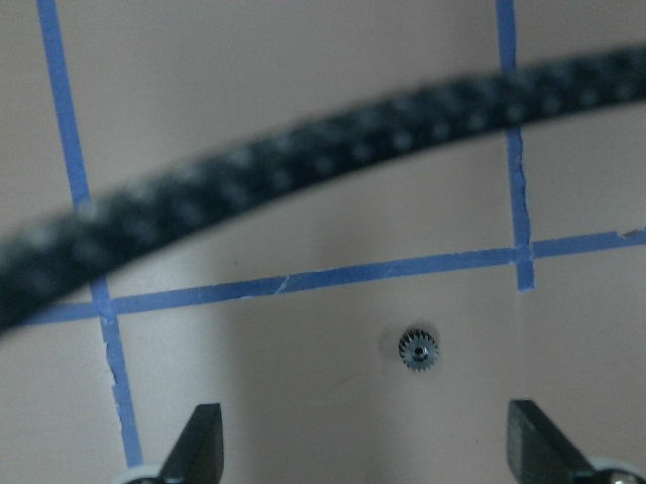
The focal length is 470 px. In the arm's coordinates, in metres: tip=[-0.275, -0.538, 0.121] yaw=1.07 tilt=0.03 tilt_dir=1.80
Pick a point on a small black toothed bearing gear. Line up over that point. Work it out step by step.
Small black toothed bearing gear: pixel (418, 347)
Spot straight below the gripper: (344, 323)
Gap right in the picture ≈ 0.042 m
Gap up in the picture ≈ -0.015 m
Picture right, in the arm's axes = (cos(yaw), sin(yaw)) = (cos(1.07), sin(1.07)) = (0.480, 0.877)
Picture up, in the arm's axes = (-sin(yaw), cos(yaw)) = (-0.877, 0.480)
Move = gap right × picture right + gap up × picture up = 0.042 × (0.480, 0.877) + (-0.015) × (-0.877, 0.480) = (0.033, 0.030) m
Goal = tip + move = (-0.275, -0.538) + (0.033, 0.030) = (-0.242, -0.508) m
Distance to move = √(0.033² + 0.030²) = 0.045 m
Lined up before the move (within 0.02 m)? 0.045 ≥ 0.02, so no
